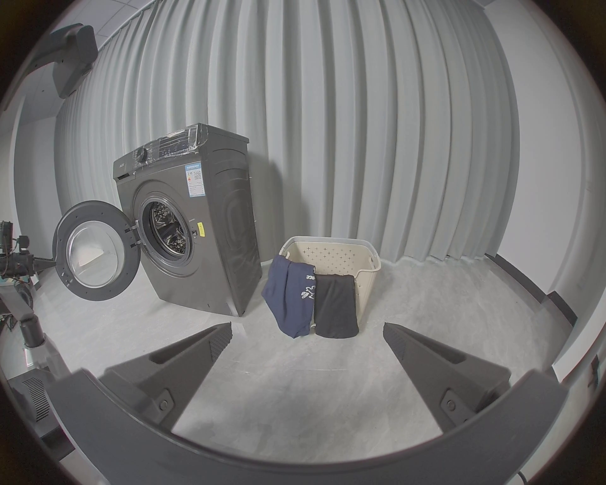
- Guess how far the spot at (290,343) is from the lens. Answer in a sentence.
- Judging by eye, the spot at (290,343) is 63.5 cm from the camera.
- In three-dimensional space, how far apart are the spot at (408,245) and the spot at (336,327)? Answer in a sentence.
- From the spot at (408,245) to the spot at (336,327) it is 96.2 cm.
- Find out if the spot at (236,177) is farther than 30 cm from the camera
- Yes
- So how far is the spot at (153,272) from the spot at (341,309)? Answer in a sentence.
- The spot at (341,309) lies at a distance from the spot at (153,272) of about 96.0 cm.
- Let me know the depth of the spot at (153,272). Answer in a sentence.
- The estimated depth of the spot at (153,272) from the camera is 68.4 cm.
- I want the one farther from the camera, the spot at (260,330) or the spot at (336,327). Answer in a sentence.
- Comparing how far the spot at (260,330) and the spot at (336,327) are from the camera, the farther is the spot at (260,330).
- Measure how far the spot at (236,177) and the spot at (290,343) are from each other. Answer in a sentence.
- The actual distance between the spot at (236,177) and the spot at (290,343) is close to 76.2 cm.
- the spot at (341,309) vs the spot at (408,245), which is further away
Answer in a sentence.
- Given the spot at (341,309) and the spot at (408,245), the farther one from the lens is the spot at (408,245).
